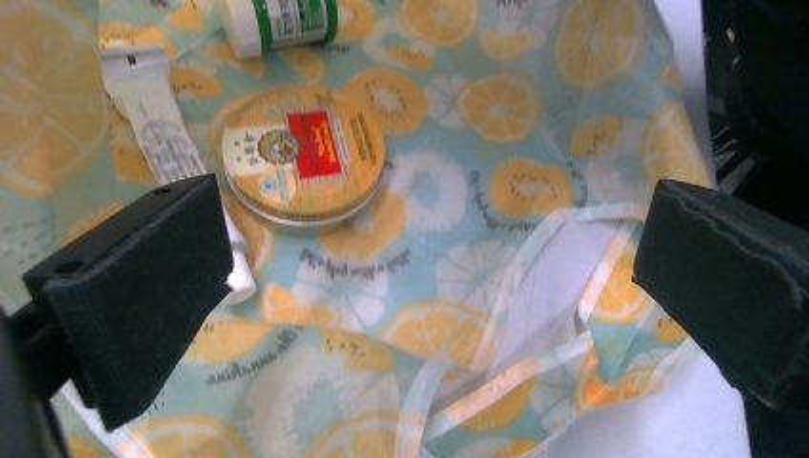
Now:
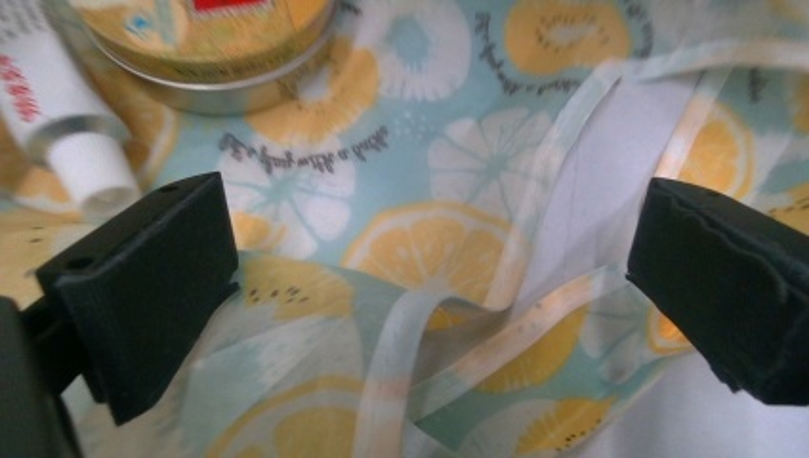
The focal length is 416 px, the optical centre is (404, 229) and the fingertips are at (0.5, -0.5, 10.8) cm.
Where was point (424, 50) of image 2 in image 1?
[435, 196]
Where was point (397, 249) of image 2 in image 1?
[415, 332]
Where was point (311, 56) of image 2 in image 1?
[365, 203]
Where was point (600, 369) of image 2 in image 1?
[542, 421]
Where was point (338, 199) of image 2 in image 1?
[377, 298]
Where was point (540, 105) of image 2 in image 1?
[510, 239]
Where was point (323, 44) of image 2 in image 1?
[373, 195]
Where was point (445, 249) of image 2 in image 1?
[446, 333]
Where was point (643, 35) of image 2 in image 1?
[581, 191]
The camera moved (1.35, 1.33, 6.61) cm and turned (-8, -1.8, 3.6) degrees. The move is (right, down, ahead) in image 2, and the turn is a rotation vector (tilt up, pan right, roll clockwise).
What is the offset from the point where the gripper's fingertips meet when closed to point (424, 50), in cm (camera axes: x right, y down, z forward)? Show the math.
Same point in image 1: (435, 196)
Lens distortion: small
Corrected for the turn = (435, 196) rotated by (8, 1.8, -3.6) degrees = (445, 134)
Disparity in y = 134 - 50 = 84 px
Pixels from centre = 134 - 229 = -95 px
Depth = (focal length * move down - pixels from centre * move ahead) / disparity = (416 * 1.33 - (-95) * 6.61) / 84 = (553.28 - (-627.95)) / 84 = 1181.23 / 84 = 14.1 cm
Right of the camera = (x - centre x) * depth / focal length = (424 - 404) * 14.1 / 416 = 0.7 cm
Down from the camera = (y - centre y) * depth / focal length = (50 - 229) * 14.1 / 416 = -6.1 cm
Offset = (right, down, depth) - fingertips = (0.7, -6.1, 14.1) - (0.5, -0.5, 10.8) = (0.2, -5.6, 3.3) cm
Is that point where the fingertips would close? no
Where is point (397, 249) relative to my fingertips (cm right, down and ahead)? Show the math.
Same point in image 1: (415, 332)
Lens distortion: small
Corrected for the turn = (415, 332) rotated by (8, 1.8, -3.6) degrees = (432, 271)
Disparity in x = 432 - 397 = 35 px
Pixels from centre = 432 - 404 = 28 px
Depth = (focal length * move right - pixels from centre * move ahead) / disparity = (416 * 1.35 - 28 * 6.61) / 35 = (561.6 - 185.08) / 35 = 376.52 / 35 = 10.8 cm
Right of the camera = (x - centre x) * depth / focal length = (397 - 404) * 10.8 / 416 = -0.2 cm
Down from the camera = (y - centre y) * depth / focal length = (249 - 229) * 10.8 / 416 = 0.5 cm
Offset = (right, down, depth) - fingertips = (-0.2, 0.5, 10.8) - (0.5, -0.5, 10.8) = (-0.7, 1.0, 0.0) cm
Is that point where the fingertips would close? yes
